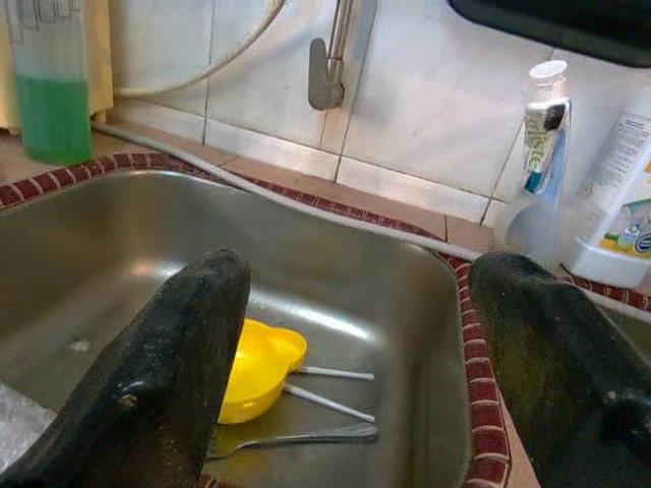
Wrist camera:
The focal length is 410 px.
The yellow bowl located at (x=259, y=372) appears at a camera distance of 40.3 centimetres.
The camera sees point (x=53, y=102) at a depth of 38.0 centimetres.
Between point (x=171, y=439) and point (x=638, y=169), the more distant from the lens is point (x=638, y=169).
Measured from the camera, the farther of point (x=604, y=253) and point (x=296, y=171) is point (x=296, y=171).
